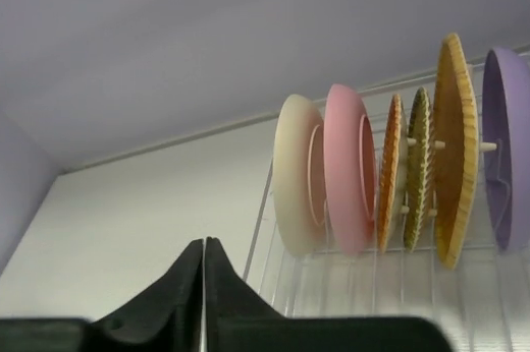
**Question:** Direction check: does moving the rack at (485, 303) to the pink plate at (350, 155) mean going left or right in the image?
**Answer:** left

**Question:** With the purple plate at (513, 115) as the goal, is the required motion of the pink plate at (350, 155) to the left or to the right in the image?
**Answer:** right

**Question:** If the robot picked up the rack at (485, 303) and carried it over to the pink plate at (350, 155), would it move up or down in the image?
**Answer:** up

**Question:** Can you tell me whether moving the gripper 280 mm forward would bring its fingertips beyond the purple plate at (513, 115)?
**Answer:** yes

**Question:** Quick one: in the image, is the rack at (485, 303) down or up from the purple plate at (513, 115)?
**Answer:** down

**Question:** Does pushing the gripper 40 mm ahead make its fingertips overshoot the rack at (485, 303)?
**Answer:** no

